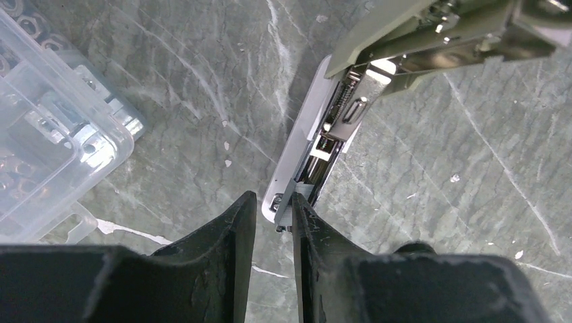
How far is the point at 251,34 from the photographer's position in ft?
0.48

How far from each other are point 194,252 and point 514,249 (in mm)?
246

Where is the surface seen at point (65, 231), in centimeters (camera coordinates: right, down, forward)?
(-14.1, 4.4, 18.5)

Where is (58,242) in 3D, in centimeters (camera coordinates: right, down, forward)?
(-14.7, 5.2, 18.7)

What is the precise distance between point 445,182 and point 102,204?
0.715 feet

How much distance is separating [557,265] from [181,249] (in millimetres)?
289

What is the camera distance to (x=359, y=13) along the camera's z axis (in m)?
0.14

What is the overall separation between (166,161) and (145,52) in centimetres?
6.0

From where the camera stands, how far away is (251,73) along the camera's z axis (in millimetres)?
154

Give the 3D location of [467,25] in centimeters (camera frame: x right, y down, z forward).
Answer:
(5.1, -3.9, 8.1)

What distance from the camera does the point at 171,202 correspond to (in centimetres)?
18.1

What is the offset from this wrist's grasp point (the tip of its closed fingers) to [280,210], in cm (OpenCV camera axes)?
(0.3, 0.8, 0.5)

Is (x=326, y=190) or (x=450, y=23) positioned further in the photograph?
(x=326, y=190)

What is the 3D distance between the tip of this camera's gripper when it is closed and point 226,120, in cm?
5.1

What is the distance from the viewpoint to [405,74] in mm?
126

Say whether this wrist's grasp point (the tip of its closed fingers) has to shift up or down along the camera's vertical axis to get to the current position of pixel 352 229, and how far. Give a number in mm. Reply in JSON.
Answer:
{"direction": "down", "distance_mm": 28}

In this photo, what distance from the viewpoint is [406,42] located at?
0.329 ft

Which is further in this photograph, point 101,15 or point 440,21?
point 101,15

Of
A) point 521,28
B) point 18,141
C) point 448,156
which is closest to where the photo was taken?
point 521,28

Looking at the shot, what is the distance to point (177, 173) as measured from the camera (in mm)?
173

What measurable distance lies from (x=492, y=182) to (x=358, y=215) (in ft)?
0.30

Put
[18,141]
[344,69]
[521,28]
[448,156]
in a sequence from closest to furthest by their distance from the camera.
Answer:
[521,28]
[344,69]
[18,141]
[448,156]

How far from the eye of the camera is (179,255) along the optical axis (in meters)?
0.07

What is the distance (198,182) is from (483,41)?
152 millimetres

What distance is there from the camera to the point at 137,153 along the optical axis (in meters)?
0.17

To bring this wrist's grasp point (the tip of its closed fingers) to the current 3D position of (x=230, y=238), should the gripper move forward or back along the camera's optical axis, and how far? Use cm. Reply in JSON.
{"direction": "back", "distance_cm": 6.2}

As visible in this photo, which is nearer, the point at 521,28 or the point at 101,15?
the point at 521,28
